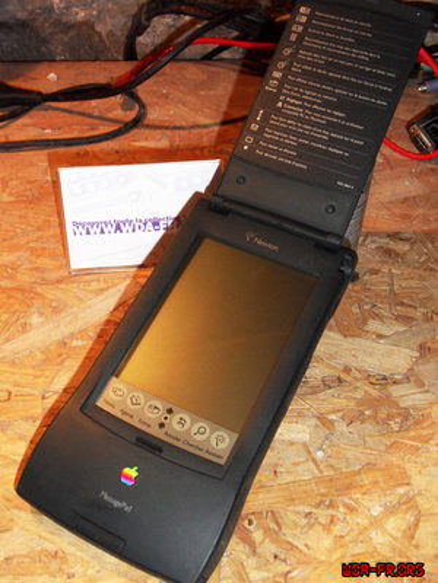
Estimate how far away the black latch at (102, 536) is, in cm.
33.8
